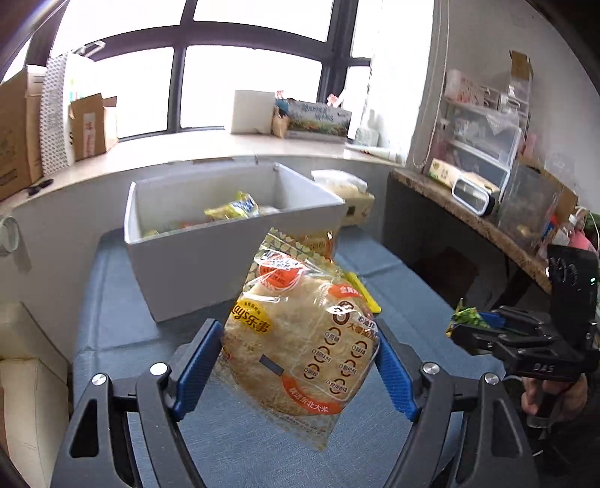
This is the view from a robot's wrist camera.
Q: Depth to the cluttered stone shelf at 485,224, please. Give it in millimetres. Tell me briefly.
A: That's 442 mm.
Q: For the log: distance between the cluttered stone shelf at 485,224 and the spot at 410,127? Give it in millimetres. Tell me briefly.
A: The distance is about 434 mm.
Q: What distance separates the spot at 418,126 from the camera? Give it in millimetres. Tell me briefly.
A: I'd say 622 mm.
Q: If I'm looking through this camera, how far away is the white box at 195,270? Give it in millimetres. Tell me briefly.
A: Around 242 mm.
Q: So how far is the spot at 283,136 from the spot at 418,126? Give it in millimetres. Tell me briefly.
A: approx 486 mm
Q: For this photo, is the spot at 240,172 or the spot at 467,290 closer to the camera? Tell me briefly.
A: The spot at 240,172 is nearer the lens.
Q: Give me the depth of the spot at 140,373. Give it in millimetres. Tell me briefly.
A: It's 190 mm away.
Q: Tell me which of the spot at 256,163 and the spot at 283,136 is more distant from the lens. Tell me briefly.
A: The spot at 283,136 is more distant.
